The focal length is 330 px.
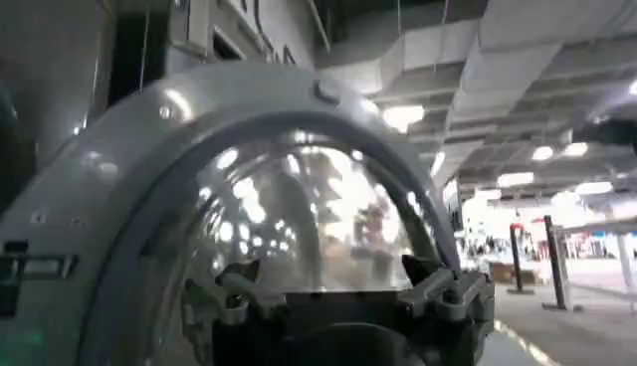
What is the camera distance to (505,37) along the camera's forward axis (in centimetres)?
446.1

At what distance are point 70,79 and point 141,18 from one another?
0.602 ft

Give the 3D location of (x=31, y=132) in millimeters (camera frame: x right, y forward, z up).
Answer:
(-219, 248, 41)

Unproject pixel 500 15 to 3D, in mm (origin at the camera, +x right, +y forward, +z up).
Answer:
(2276, 4102, 2165)

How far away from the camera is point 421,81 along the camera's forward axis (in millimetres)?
6316

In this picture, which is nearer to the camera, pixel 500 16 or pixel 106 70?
pixel 106 70

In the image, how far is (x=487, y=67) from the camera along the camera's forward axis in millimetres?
5159

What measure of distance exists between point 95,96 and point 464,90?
6426 mm

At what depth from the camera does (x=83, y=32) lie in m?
0.292

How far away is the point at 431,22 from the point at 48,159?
18.279 ft

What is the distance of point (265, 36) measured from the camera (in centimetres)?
306.5

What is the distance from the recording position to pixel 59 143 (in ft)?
0.872

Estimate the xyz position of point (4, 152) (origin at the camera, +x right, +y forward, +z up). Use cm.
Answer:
(-22.5, 23.4, 2.5)

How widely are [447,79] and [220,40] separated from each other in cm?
647.6

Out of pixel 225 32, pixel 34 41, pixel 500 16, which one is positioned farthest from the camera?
pixel 500 16

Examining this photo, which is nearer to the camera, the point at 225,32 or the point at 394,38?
the point at 225,32

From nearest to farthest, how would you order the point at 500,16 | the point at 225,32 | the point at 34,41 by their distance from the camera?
the point at 34,41 → the point at 225,32 → the point at 500,16

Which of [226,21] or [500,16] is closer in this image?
[226,21]

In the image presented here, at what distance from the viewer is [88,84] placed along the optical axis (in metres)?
0.295

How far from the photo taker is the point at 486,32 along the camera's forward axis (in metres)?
4.399

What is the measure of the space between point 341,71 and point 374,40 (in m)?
0.678

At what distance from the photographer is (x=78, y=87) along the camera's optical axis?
28.5 centimetres

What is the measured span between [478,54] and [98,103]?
556.4 centimetres
